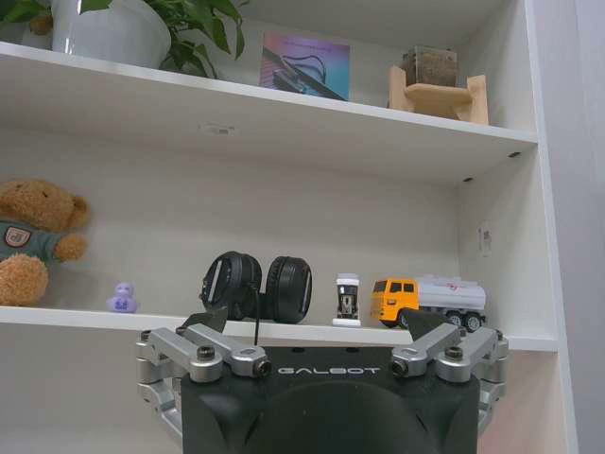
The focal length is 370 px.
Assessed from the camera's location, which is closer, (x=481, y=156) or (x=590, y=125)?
(x=481, y=156)

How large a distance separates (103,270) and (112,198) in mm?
139

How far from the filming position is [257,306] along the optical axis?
477 millimetres

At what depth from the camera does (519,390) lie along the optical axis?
0.62m

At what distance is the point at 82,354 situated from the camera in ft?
2.12

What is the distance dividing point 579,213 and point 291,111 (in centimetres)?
86.6

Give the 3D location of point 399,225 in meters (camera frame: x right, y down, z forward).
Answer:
(0.223, -0.010, 0.814)

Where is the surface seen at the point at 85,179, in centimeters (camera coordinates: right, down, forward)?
(-40.8, -9.8, 70.8)

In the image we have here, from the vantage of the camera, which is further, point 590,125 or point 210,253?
point 590,125

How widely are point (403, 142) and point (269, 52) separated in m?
0.28

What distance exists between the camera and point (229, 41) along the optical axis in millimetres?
802

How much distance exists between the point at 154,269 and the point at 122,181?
18.5 centimetres

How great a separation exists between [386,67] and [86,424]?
96.5 cm

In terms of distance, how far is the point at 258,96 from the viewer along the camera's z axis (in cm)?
55.3

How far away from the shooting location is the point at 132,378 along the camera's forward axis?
65.7cm

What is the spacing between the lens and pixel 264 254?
0.74 m

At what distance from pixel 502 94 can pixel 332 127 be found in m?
0.38

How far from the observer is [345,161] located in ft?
2.46

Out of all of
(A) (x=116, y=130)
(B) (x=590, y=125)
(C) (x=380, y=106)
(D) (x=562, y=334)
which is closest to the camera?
(D) (x=562, y=334)

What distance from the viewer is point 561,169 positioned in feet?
3.27

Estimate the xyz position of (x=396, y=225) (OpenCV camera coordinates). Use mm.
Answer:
(217, -10, 813)

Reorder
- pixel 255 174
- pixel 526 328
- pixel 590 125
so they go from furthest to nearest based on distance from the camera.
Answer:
pixel 590 125 → pixel 255 174 → pixel 526 328

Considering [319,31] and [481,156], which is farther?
[319,31]
